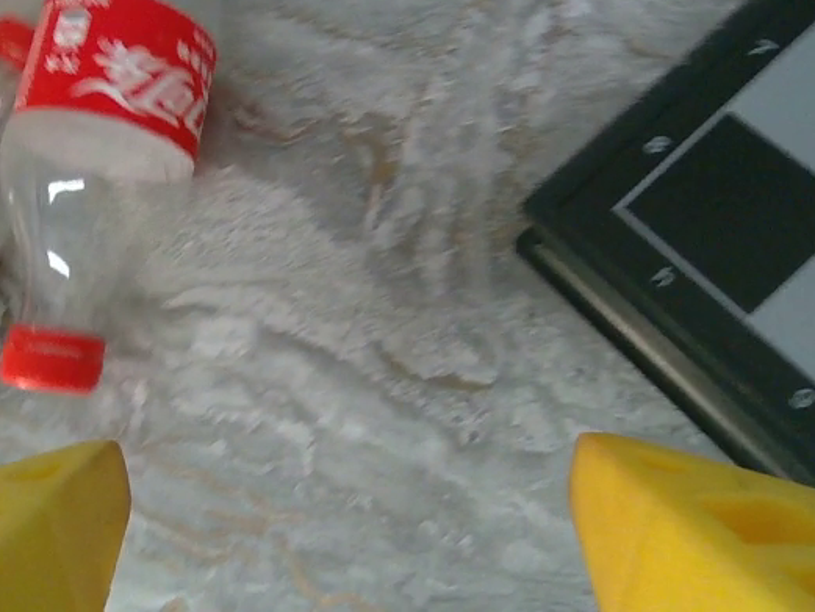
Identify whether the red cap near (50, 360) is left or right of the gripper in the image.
left

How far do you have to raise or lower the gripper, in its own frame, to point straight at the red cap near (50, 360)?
4.8 centimetres down

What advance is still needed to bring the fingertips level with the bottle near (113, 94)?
around 12.6 centimetres

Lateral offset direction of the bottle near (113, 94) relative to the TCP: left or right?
left

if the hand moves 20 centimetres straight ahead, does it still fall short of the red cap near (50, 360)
no

